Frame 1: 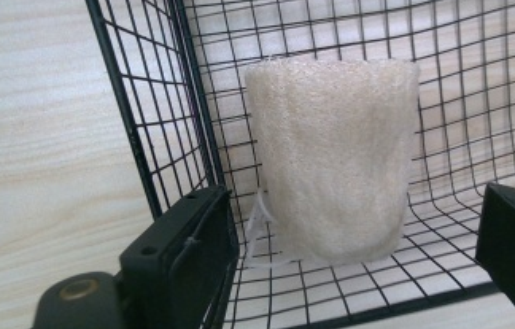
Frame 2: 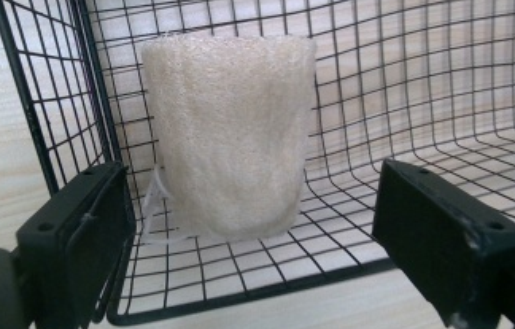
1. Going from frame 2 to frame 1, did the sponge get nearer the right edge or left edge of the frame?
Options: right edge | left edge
right edge
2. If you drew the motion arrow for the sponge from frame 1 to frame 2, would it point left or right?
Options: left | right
left
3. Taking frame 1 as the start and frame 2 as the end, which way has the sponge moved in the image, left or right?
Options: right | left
left
